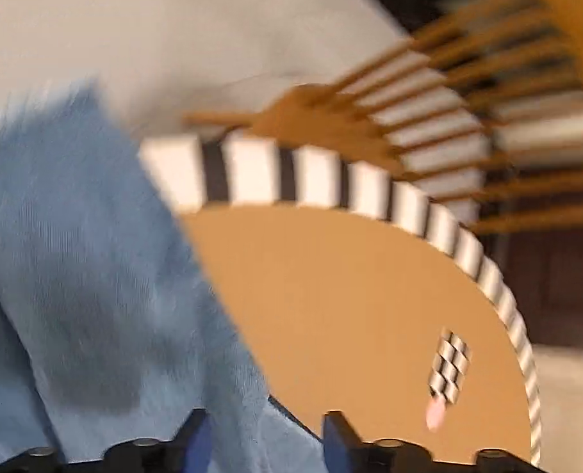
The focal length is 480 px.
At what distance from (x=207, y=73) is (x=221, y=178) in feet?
3.260

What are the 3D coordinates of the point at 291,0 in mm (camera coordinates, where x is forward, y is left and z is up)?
(1428, -8, 784)

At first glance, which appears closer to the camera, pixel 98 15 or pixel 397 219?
pixel 397 219

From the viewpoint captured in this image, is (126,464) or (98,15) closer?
(126,464)

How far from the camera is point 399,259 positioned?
43.3 cm

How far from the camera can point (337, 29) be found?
5.078ft

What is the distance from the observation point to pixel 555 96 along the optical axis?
1.887 meters

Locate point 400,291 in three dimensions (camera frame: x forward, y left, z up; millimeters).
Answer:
(432, -101, -50)

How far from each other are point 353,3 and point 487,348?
147.8cm

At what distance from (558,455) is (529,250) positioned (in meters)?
1.102

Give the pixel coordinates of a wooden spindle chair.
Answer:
(552,120)

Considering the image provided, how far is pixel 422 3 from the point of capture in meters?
1.789

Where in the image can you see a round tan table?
[346,312]

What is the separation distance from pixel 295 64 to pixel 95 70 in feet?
2.076

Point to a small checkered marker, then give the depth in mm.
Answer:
[451, 368], 492 mm

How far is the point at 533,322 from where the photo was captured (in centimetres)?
183.0

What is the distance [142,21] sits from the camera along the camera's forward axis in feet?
3.565

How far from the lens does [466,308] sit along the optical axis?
513 millimetres

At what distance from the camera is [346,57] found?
1562 millimetres
